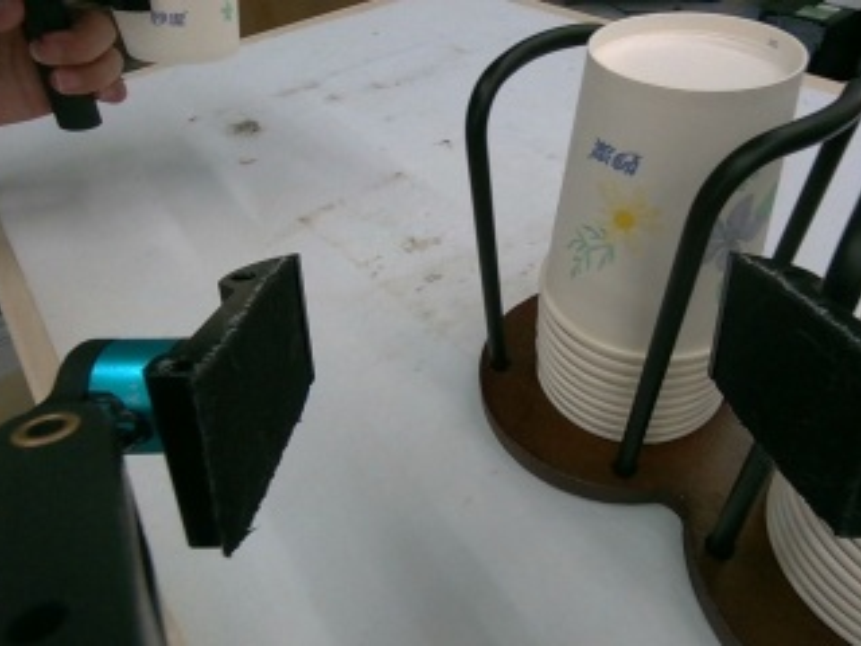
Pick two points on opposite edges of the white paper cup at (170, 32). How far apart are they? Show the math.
Real size ~ 5.2 cm
Edges: (122, 32), (238, 32)
Size in pixels = 238 - 122 = 116 px
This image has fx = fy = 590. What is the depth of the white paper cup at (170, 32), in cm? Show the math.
Depth = focal length * real size / size in pixels = 590 * 5.2 / 116 = 26.4 cm
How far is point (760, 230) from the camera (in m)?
0.158
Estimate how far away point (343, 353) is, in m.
0.263
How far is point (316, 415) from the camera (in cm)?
23.9
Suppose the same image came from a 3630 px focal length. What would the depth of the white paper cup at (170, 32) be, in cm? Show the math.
Depth = focal length * real size / size in pixels = 3630 * 5.2 / 116 = 162.7 cm
